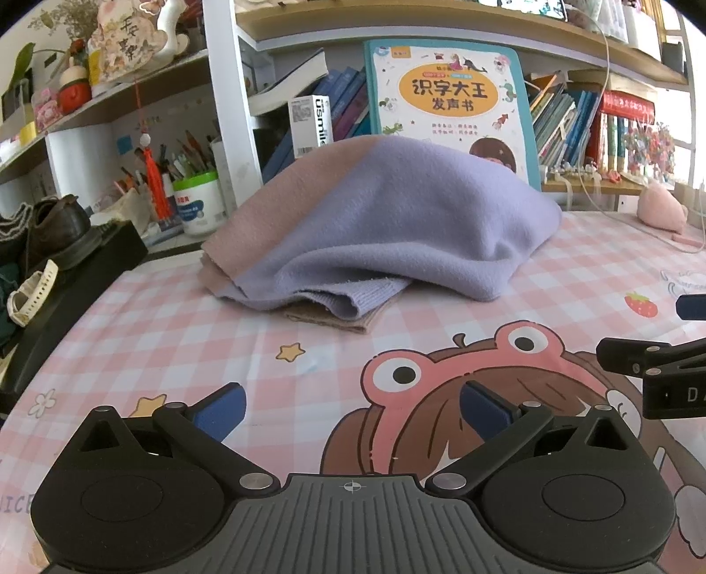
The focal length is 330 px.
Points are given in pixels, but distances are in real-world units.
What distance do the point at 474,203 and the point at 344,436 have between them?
0.23 meters

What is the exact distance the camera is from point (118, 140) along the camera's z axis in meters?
0.58

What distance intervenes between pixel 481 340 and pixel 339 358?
0.10 m

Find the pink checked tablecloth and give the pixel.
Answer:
[177,336]

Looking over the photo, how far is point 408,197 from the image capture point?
290 millimetres

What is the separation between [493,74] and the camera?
37.2 cm

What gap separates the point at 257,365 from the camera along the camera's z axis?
218mm

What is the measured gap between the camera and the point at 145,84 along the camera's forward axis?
0.39 m

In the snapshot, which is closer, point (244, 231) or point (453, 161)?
point (453, 161)

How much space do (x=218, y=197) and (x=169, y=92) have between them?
335mm

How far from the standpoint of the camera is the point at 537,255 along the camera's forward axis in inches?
12.18

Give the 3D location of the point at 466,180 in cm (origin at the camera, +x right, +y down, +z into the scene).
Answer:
(10.4, -11.4, 27.8)

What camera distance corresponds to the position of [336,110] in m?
0.44

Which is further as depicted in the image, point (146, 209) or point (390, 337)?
point (146, 209)

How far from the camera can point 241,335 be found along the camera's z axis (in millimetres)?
250

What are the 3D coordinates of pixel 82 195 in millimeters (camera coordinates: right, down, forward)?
(-572, -227, 487)

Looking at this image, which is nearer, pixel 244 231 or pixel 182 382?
pixel 182 382

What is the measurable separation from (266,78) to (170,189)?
11.95 inches
